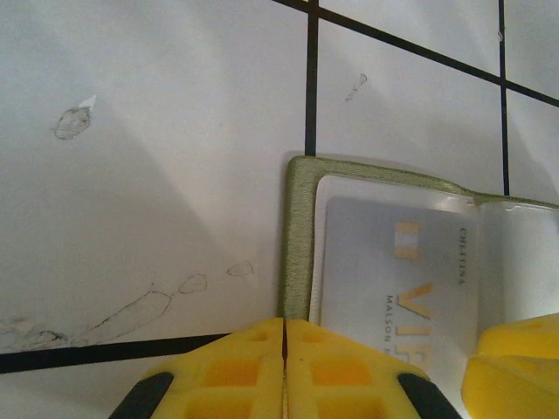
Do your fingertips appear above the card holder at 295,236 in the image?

no

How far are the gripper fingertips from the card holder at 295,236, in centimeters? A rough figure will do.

3

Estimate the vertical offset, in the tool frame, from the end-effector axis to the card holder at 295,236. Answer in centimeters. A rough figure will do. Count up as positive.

2

